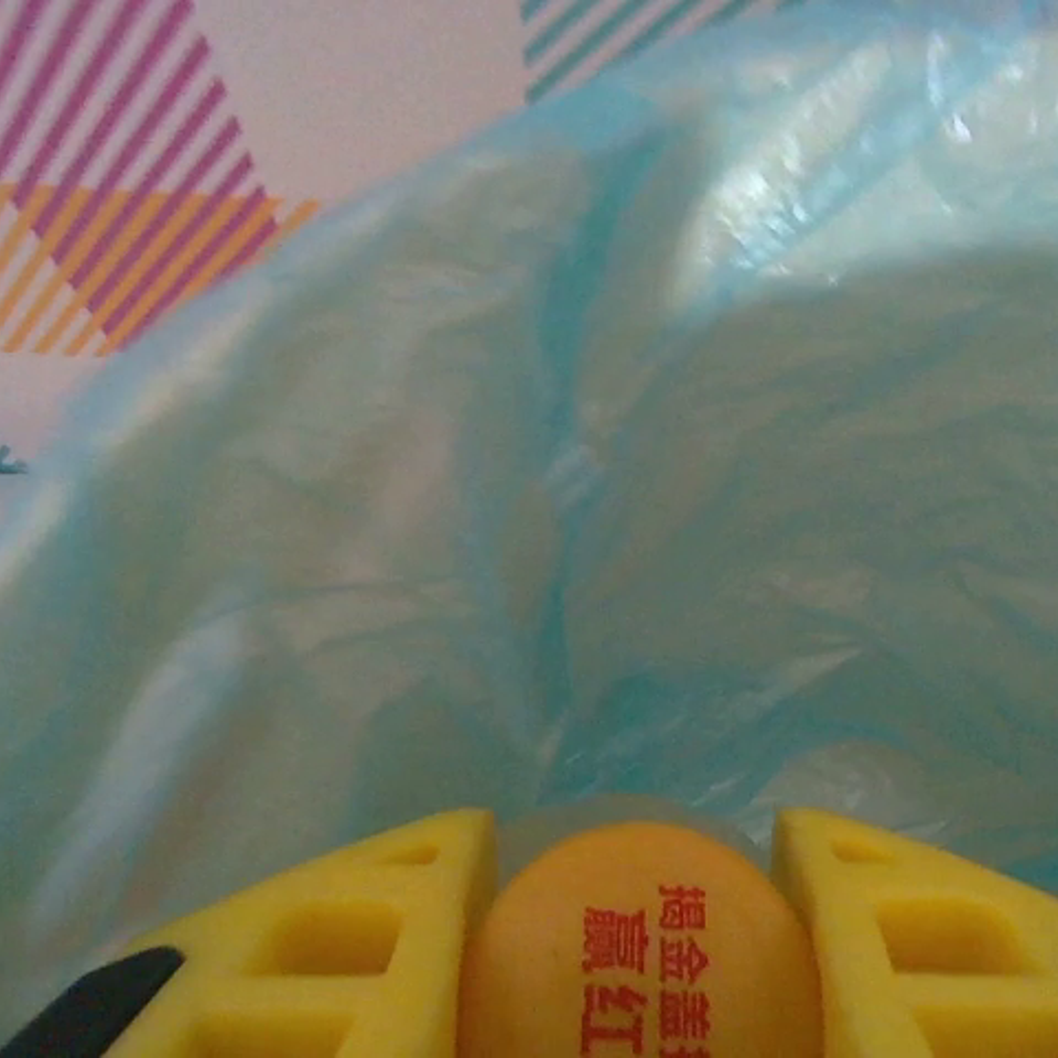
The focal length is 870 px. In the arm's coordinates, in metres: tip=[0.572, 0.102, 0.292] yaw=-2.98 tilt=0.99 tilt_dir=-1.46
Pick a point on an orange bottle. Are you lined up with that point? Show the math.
Orange bottle: pixel (640, 878)
Where the gripper would land if lowered straight down: (638, 858)
Gap right in the image ≈ -0.002 m
Gap up in the image ≈ -0.006 m
Image right, in the arm's axes = (cos(yaw), sin(yaw)) = (cos(-2.98), sin(-2.98)) = (-0.987, -0.161)
Image up, in the arm's axes = (-sin(yaw), cos(yaw)) = (0.161, -0.987)
Move = gap right × image right + gap up × image up = -0.002 × (-0.987, -0.161) + (-0.006) × (0.161, -0.987) = (0.001, 0.006) m
New position = tip + move = (0.572, 0.102) + (0.001, 0.006) = (0.573, 0.108) m
Length of the move = √(0.001² + 0.006²) = 0.006 m
Lined up (within 0.02 m)? 0.006 < 0.02, so yes
